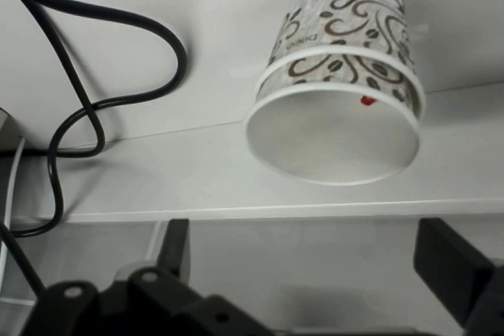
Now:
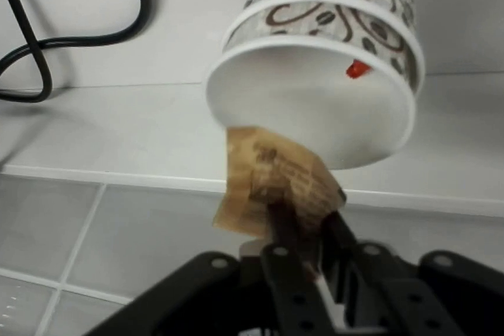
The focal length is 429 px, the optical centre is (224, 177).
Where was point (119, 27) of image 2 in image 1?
[161, 83]
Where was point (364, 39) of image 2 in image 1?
[368, 78]
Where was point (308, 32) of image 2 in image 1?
[323, 78]
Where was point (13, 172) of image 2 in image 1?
[77, 220]
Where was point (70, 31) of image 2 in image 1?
[118, 91]
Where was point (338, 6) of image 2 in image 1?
[344, 55]
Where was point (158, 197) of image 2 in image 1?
[209, 228]
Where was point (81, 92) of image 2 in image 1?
[130, 143]
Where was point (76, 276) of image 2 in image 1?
hidden
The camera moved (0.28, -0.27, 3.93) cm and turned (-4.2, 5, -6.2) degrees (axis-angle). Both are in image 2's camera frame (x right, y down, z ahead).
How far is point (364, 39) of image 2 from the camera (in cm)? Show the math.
Match in image 1: (368, 78)
Lens distortion: small
Without the rotation = (368, 78) rotated by (4.2, -5, 6.2) degrees = (341, 62)
Disparity in x = 341 - 364 = -23 px
Pixels from centre = 341 - 224 = 117 px
Depth = (focal length * move right - pixels from centre * move ahead) / disparity = (429 * 0.28 - 117 * 3.93) / (-23) = (120.12 - 459.81) / (-23) = -339.69 / (-23) = 14.8 cm
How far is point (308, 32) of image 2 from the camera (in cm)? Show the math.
Match in image 1: (323, 78)
Lens distortion: small
Without the rotation = (323, 78) rotated by (4.2, -5, 6.2) degrees = (298, 56)
Disparity in y = 56 - 32 = 24 px
Pixels from centre = 56 - 177 = -121 px
Depth = (focal length * move down - pixels from centre * move ahead) / disparity = (429 * (-0.27) - (-121) * 3.93) / 24 = (-115.83 - (-475.53)) / 24 = 359.7 / 24 = 15.0 cm
